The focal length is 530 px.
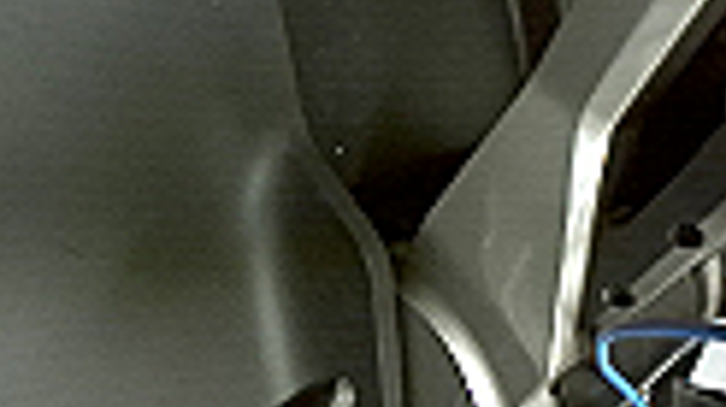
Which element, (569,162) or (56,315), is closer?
(569,162)

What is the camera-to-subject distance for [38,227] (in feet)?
0.610

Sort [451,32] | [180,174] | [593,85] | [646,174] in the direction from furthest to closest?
[451,32] > [180,174] > [646,174] > [593,85]

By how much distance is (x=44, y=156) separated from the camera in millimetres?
185

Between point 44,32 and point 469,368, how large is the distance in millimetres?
188

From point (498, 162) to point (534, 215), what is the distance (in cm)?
2.3

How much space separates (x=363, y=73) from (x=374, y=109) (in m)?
0.020

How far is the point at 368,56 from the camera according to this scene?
0.286 metres

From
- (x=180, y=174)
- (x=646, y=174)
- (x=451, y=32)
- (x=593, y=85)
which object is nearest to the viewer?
(x=593, y=85)

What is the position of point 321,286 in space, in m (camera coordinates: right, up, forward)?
(-0.017, -0.034, 0.224)

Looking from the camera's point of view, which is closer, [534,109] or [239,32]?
[534,109]

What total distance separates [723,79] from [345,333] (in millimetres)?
191

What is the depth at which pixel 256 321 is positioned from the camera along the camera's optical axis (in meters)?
0.230

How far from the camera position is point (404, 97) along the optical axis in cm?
30.1

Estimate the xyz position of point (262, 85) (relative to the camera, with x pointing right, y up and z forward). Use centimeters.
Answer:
(-4.1, 4.9, 22.5)

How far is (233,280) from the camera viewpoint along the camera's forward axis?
0.734 ft

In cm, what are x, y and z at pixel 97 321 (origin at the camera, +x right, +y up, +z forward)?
(-9.5, -4.2, 19.8)

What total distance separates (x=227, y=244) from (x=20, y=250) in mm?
69

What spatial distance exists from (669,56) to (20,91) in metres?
0.201

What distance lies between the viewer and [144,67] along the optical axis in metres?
0.199

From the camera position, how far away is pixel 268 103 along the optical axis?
0.743 ft

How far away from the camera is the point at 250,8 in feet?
0.717

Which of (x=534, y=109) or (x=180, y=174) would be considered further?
(x=180, y=174)
